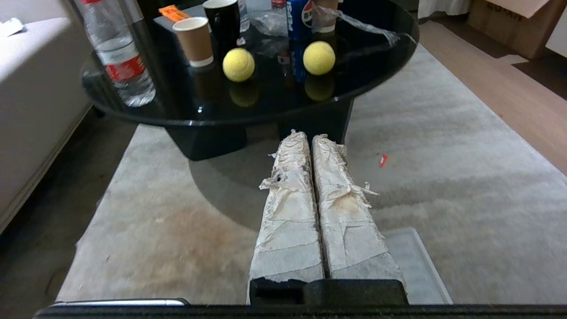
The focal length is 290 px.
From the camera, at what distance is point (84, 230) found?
92.2 centimetres

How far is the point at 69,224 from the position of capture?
3.104 ft

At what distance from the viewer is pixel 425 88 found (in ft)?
4.255

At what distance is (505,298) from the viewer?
0.646 meters

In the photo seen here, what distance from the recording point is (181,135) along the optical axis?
1.012m

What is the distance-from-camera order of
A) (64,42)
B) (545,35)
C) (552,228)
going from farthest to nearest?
(545,35) → (64,42) → (552,228)

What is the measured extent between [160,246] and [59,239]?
0.357 m

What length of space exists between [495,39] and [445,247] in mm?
1447

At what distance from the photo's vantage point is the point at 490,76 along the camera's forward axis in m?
1.340

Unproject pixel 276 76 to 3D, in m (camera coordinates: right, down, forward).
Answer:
(-0.018, -0.188, 0.634)

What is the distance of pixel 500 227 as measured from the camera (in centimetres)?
77.3

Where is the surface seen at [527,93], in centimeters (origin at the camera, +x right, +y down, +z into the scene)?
(104.7, -29.2, 122.0)

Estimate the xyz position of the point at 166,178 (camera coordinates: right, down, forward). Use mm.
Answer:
(-435, 65, 1051)

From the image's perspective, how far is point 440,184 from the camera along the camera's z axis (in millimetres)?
893

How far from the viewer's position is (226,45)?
78.2 centimetres

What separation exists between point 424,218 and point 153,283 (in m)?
0.774

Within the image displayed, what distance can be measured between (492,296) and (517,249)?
0.159 metres

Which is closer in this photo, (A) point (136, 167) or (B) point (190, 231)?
(B) point (190, 231)

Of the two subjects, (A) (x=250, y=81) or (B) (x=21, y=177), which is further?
(B) (x=21, y=177)

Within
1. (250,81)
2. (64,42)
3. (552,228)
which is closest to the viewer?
(250,81)

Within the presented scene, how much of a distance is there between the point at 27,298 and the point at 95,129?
0.780 meters

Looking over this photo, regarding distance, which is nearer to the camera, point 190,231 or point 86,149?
point 190,231

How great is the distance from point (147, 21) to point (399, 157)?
1016mm
